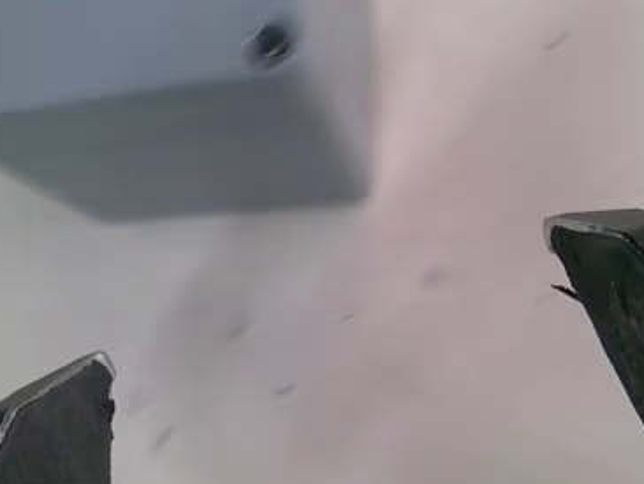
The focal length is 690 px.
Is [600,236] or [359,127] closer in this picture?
[600,236]

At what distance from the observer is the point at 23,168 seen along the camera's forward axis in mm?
139

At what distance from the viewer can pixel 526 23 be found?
159mm

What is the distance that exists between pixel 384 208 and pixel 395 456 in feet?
0.171

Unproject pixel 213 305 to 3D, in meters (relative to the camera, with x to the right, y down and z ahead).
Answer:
(-0.024, 0.014, 0.154)

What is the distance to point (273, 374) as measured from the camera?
5.72 inches

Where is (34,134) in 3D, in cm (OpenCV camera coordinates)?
(-5.4, -2.0, 12.6)

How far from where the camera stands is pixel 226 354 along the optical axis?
5.84 inches

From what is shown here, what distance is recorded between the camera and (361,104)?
0.145 meters

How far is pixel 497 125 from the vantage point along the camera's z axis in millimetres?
151

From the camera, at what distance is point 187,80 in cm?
10.9

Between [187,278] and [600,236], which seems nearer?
[600,236]

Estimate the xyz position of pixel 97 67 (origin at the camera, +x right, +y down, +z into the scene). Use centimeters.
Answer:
(-3.8, -2.9, 11.4)

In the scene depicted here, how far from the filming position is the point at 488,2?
16.3cm

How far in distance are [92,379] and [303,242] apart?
0.212ft

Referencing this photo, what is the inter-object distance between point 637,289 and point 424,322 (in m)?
0.063

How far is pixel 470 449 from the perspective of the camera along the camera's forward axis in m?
0.131

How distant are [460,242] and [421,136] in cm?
2.6
